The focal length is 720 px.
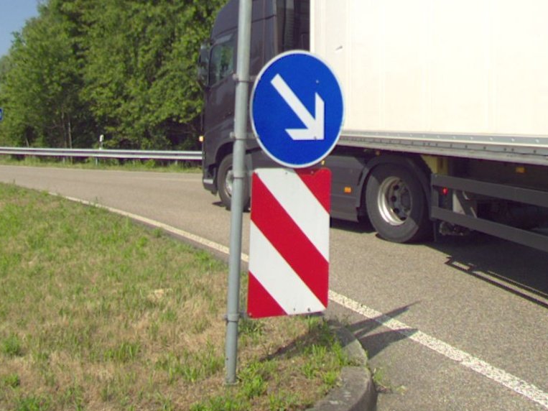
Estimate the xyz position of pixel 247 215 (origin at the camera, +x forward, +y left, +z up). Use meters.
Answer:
(11.63, 0.44, -0.16)

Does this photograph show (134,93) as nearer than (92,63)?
Yes

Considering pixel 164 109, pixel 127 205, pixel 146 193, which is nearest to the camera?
pixel 127 205

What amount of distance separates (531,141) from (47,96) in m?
35.6

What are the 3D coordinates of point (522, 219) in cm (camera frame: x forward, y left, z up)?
(633, -209, -10)

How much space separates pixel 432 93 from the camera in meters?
7.35

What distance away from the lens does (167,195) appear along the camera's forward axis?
15.5m

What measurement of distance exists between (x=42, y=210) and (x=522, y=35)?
7793 millimetres

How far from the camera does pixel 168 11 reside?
30.4m

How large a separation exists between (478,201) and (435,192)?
884 mm

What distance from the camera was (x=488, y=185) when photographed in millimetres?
7838

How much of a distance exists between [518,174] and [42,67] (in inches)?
1370

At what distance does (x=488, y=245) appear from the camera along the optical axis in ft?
26.0

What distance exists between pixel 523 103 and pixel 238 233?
4804 mm

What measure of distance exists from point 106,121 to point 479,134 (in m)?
35.2

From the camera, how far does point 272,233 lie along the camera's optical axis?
9626 mm

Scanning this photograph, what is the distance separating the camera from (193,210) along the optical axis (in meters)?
12.5

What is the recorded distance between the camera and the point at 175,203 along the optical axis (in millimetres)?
13559

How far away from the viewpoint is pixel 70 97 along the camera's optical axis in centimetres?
3948

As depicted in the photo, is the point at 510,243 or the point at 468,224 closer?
the point at 510,243

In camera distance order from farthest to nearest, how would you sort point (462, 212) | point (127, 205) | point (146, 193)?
point (146, 193), point (127, 205), point (462, 212)

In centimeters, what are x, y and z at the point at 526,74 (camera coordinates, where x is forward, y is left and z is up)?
(561, -193, 99)
